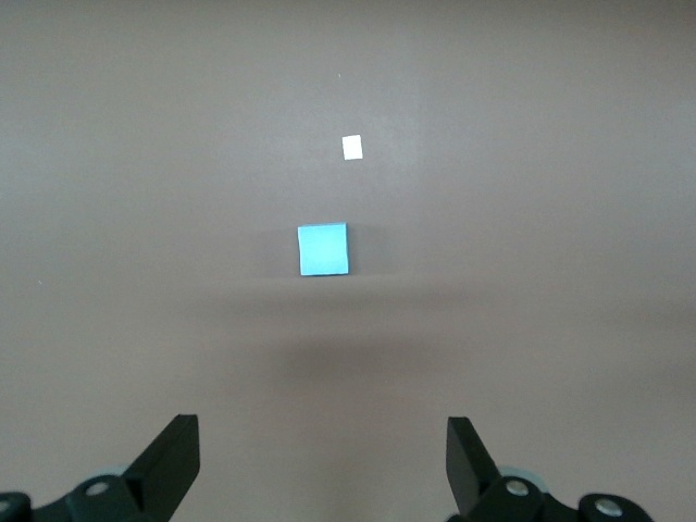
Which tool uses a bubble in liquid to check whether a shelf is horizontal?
A spirit level
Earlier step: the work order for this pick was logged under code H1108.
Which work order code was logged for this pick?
The work order code logged was H1108.
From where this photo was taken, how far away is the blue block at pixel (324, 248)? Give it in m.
About 0.538 m.
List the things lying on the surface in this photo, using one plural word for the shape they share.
Squares
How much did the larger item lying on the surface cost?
The photo can't tell us what it cost.
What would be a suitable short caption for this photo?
Robot gripper above a bright blue item
